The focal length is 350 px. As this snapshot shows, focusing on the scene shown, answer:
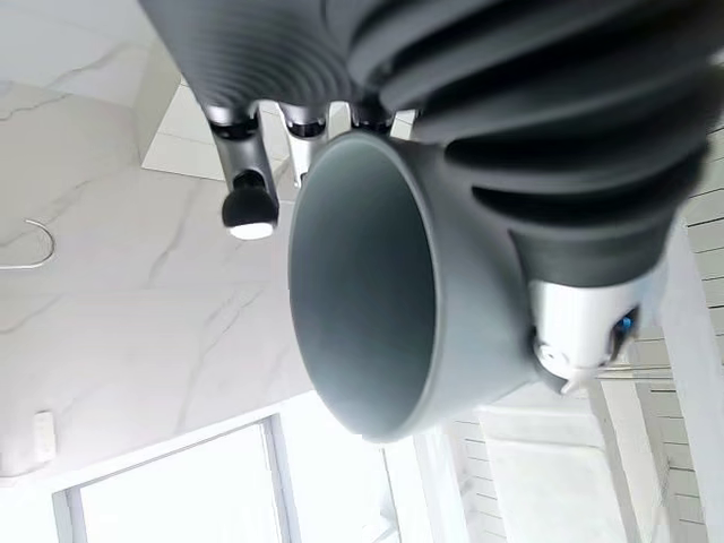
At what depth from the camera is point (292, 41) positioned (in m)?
0.053

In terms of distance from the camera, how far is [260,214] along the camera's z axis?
0.137m

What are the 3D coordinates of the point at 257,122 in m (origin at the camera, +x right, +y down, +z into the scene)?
(-0.030, -0.046, 0.096)

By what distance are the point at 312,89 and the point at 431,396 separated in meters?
0.064

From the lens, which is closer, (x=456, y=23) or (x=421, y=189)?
(x=456, y=23)

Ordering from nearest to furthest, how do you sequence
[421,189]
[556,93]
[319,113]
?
[556,93]
[421,189]
[319,113]

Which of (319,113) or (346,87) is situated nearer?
(346,87)

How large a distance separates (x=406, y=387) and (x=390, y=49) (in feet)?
0.322

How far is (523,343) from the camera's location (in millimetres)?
75

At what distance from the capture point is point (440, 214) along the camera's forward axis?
0.201 ft

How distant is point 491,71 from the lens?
0.042 meters

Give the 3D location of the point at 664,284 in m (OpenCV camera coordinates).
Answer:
(0.055, -0.001, 0.065)

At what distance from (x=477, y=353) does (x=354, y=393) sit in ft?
0.225

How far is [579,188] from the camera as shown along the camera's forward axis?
4.7cm

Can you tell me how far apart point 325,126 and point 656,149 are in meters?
0.089

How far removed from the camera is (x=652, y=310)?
0.064m

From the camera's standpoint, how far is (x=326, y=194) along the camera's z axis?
104mm

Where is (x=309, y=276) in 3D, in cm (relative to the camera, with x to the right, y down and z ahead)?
(-2.2, -0.5, 13.2)

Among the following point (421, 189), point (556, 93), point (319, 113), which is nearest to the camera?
point (556, 93)

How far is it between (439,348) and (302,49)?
0.180ft

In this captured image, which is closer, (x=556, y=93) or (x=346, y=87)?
(x=556, y=93)

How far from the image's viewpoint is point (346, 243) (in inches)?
4.58
